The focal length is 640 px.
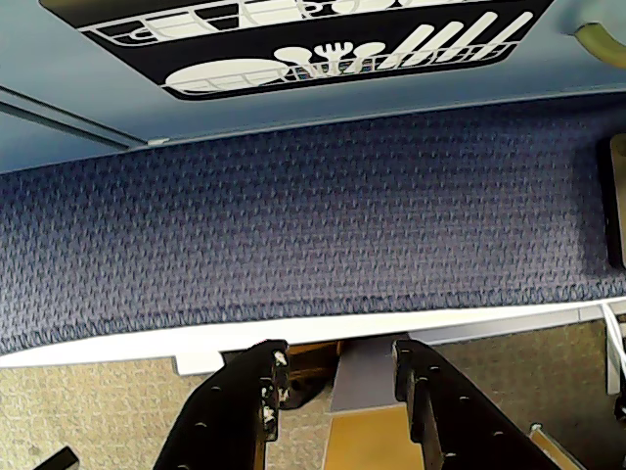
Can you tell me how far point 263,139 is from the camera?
310 mm

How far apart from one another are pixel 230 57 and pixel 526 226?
18.1cm

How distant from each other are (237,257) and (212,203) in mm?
29

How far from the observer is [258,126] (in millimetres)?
305

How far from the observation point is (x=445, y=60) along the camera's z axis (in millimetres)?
230

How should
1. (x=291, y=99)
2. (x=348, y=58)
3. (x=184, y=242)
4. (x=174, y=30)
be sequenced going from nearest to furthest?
(x=174, y=30), (x=348, y=58), (x=291, y=99), (x=184, y=242)

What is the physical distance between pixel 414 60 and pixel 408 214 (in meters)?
0.103

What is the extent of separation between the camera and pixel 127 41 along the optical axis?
0.579 ft

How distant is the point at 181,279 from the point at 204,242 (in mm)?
23

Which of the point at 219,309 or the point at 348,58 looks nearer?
the point at 348,58

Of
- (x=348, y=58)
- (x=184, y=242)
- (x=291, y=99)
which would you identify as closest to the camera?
(x=348, y=58)

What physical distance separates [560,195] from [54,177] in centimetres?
25.4

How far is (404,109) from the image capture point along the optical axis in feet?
0.999

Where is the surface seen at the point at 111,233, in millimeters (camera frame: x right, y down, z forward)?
(-112, 1, 317)

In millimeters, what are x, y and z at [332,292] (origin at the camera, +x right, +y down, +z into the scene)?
(-2, 30, 320)

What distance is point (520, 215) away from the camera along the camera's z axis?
315 millimetres

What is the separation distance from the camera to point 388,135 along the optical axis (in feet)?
1.013

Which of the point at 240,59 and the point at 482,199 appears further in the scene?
the point at 482,199

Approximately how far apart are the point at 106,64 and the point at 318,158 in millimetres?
134

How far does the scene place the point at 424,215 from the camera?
0.314 m

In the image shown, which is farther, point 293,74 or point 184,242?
point 184,242

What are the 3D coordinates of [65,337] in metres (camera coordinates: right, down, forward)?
(-0.140, 0.055, 0.324)

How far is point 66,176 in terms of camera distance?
31.4cm
